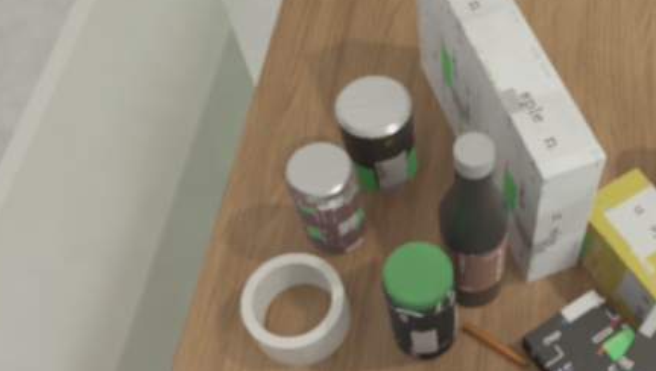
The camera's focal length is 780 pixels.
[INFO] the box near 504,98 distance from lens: 63.3 cm.
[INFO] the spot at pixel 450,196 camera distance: 62.3 cm.
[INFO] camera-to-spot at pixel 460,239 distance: 63.2 cm.
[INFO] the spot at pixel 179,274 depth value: 116.2 cm.
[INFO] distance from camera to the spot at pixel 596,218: 69.0 cm.
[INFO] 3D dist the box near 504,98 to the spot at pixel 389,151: 16.1 cm.
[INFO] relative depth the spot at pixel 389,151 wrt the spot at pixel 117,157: -20.0 cm.
